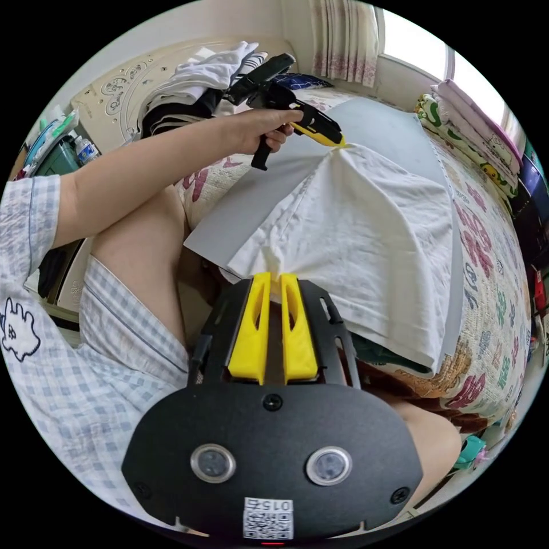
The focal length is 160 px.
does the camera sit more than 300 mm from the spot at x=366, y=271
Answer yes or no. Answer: no
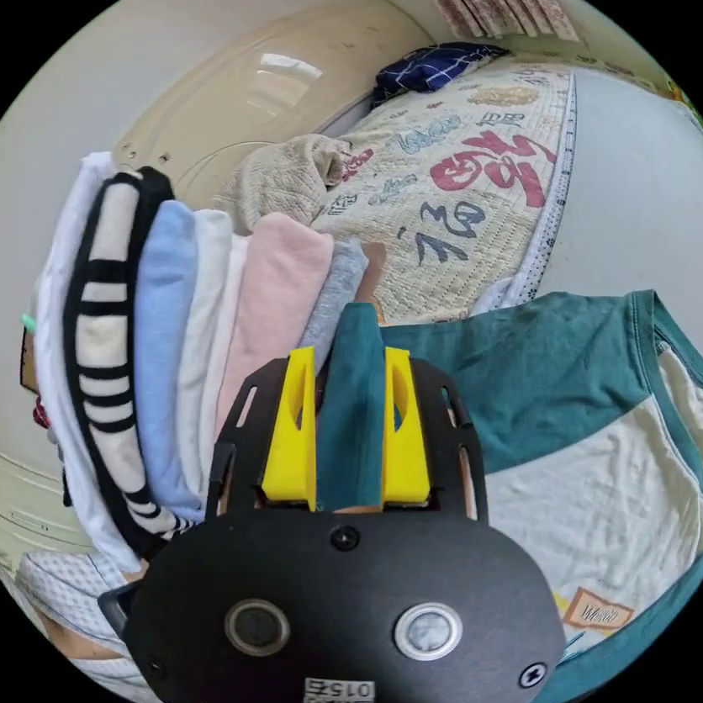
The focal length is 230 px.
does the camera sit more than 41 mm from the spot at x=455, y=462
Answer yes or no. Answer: yes
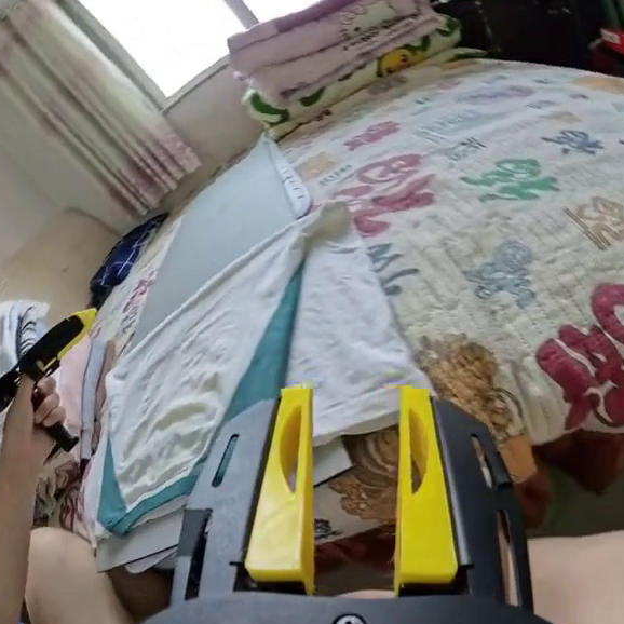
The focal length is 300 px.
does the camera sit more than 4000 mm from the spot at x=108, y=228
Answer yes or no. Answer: no
